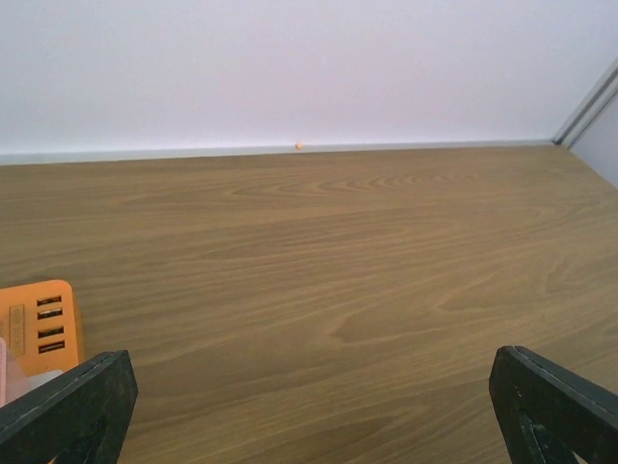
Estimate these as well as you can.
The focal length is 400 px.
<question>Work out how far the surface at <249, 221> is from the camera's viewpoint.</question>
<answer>That's 366 millimetres.</answer>
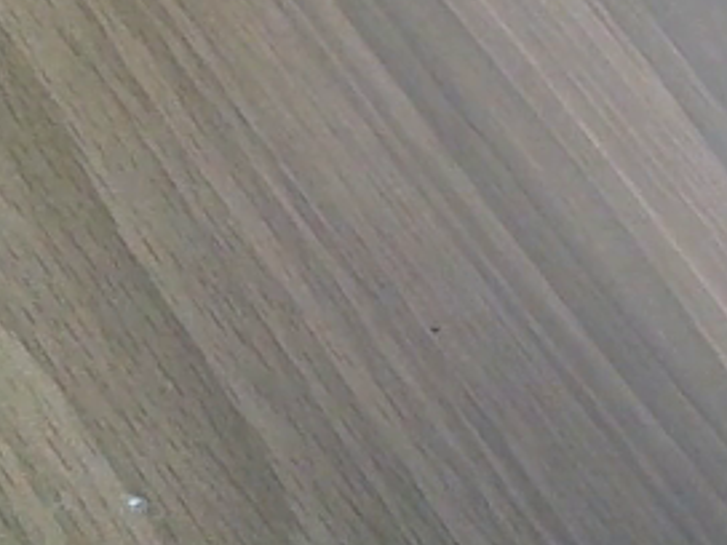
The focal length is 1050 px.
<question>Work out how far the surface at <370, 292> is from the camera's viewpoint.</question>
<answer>That's 147 millimetres.</answer>
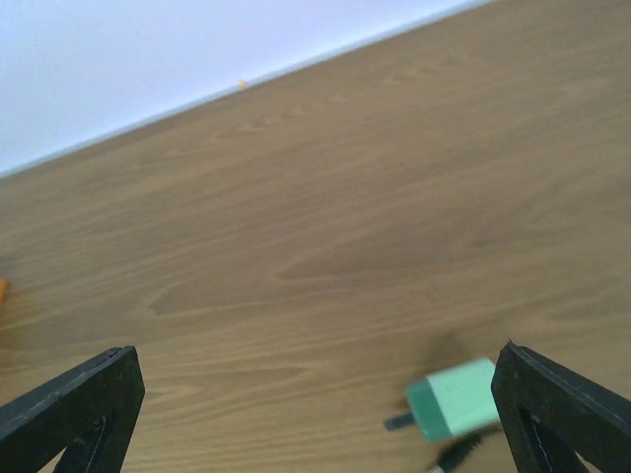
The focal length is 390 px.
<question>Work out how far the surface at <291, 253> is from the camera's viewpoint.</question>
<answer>That's 293 millimetres.</answer>
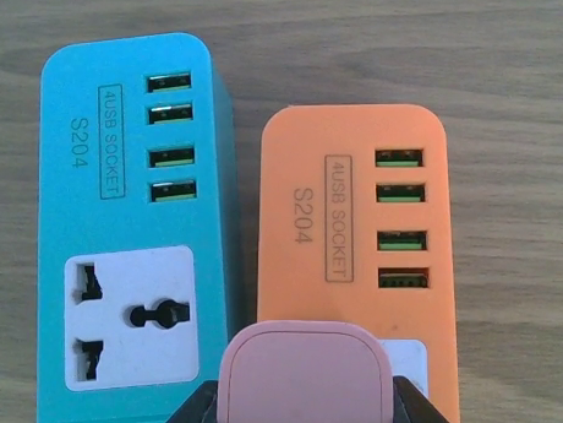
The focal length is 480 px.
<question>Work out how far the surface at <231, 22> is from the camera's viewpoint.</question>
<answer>That's 173 millimetres.</answer>
